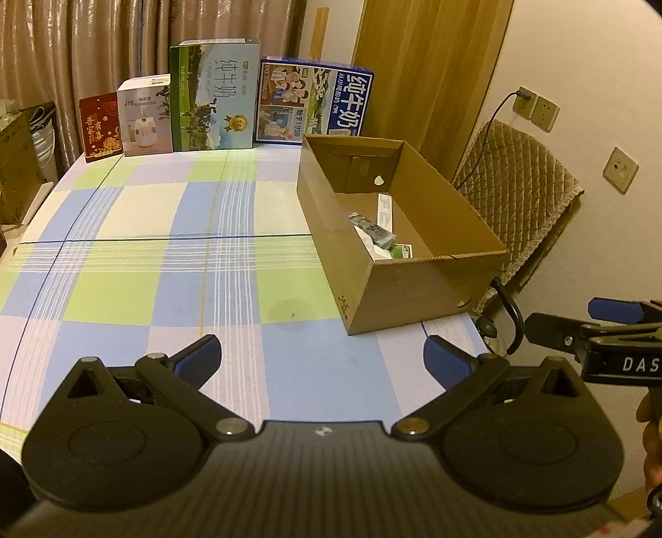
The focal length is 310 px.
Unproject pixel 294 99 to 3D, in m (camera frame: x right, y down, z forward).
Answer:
(-0.071, -0.399, 0.682)

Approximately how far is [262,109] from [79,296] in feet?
1.912

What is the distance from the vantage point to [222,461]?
0.157ft

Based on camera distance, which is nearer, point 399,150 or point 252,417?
point 252,417

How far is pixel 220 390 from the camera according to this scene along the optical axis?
30.7cm

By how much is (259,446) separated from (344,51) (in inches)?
38.26

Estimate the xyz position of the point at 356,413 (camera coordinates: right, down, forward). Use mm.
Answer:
(36, 166, 314)

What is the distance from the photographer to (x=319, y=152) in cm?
54.7

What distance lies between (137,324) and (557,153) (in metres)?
1.013

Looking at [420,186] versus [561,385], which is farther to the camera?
[420,186]

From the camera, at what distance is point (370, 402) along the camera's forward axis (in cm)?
32.5

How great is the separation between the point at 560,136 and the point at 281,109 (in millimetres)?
762

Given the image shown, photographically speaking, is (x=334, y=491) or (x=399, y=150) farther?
(x=399, y=150)

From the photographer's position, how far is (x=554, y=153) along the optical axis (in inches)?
25.48

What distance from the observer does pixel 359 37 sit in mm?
664

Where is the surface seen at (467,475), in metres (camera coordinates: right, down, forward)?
(0.026, 0.039, 0.042)

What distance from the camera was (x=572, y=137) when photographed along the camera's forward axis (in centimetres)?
57.3

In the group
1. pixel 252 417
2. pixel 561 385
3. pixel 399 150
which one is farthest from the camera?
pixel 399 150

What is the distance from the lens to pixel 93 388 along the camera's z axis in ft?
0.234

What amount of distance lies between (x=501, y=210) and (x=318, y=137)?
604 millimetres

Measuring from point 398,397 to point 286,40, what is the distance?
5.164 feet

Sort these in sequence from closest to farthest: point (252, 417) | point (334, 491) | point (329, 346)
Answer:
point (334, 491), point (252, 417), point (329, 346)

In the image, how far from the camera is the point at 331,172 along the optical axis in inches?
23.11
